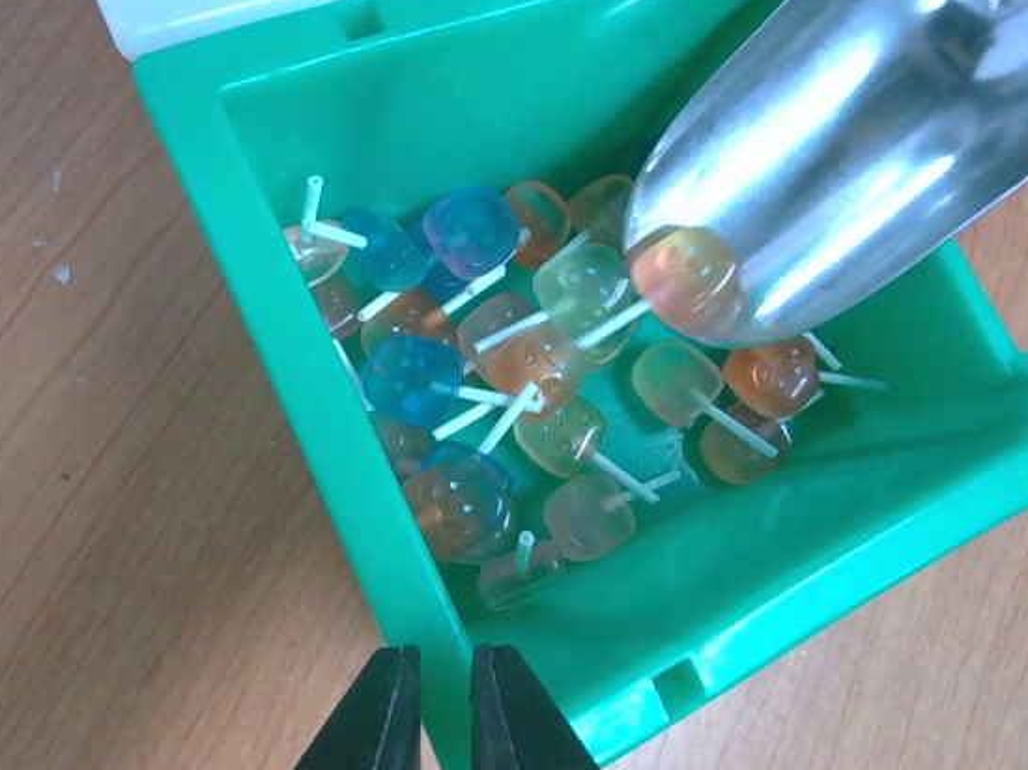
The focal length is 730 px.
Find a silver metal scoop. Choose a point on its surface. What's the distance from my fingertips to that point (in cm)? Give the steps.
Where the fingertips would meet: pixel (448, 693), depth ≈ 9.5 cm
Silver metal scoop: pixel (881, 113), depth ≈ 14.5 cm
Ahead = object depth - fingertip depth = 14.5 - 9.5 = 5.0 cm
Right of the fingertips ≈ 8.7 cm
Down from the fingertips ≈ -9.8 cm
Straight-line distance = sqrt(ahead^2 + right^2 + down^2) = sqrt(5.0^2 + 8.7^2 + (-9.8)^2) = 14.0 cm
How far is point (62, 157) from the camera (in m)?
0.177
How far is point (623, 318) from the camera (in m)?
0.169
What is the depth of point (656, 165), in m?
0.158
